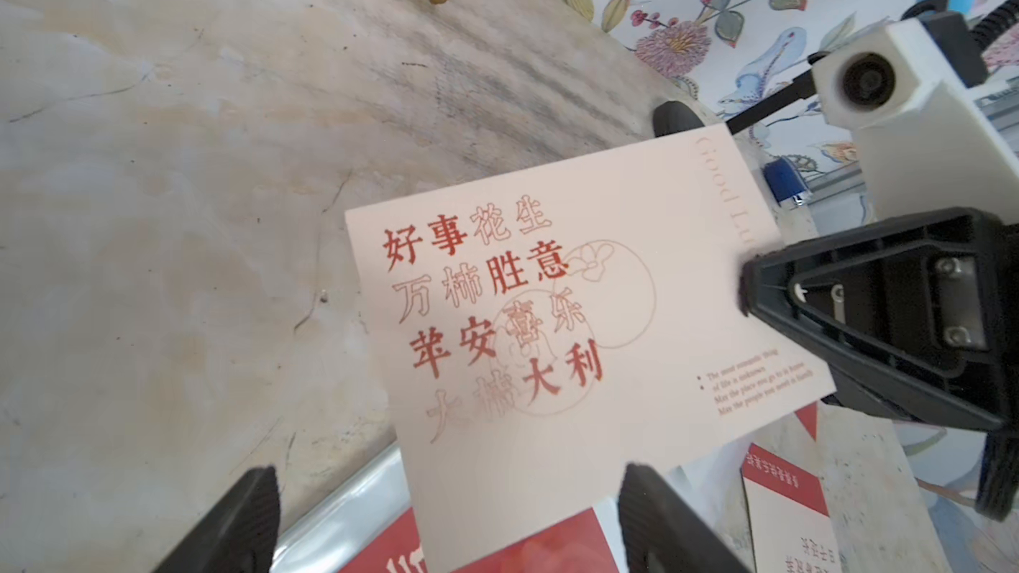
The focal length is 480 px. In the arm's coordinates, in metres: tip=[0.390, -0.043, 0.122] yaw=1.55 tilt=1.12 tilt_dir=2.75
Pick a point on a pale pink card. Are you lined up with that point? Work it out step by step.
Pale pink card: pixel (571, 354)
Where the gripper would land if lowered vertically: (265, 508)
Error right in the image ≈ 0.041 m
Error up in the image ≈ 0.033 m
Image right, in the arm's axes = (cos(yaw), sin(yaw)) = (cos(1.55), sin(1.55)) = (0.021, 1.000)
Image up, in the arm's axes = (-sin(yaw), cos(yaw)) = (-1.000, 0.021)
Move = error right × image right + error up × image up = 0.041 × (0.021, 1.000) + 0.033 × (-1.000, 0.021) = (-0.032, 0.042) m
New position = tip + move = (0.390, -0.043) + (-0.032, 0.042) = (0.358, -0.001) m
Length of the move = √((-0.032)² + 0.042²) = 0.053 m
Lined up (within 0.02 m)? 0.053 ≥ 0.02, so no
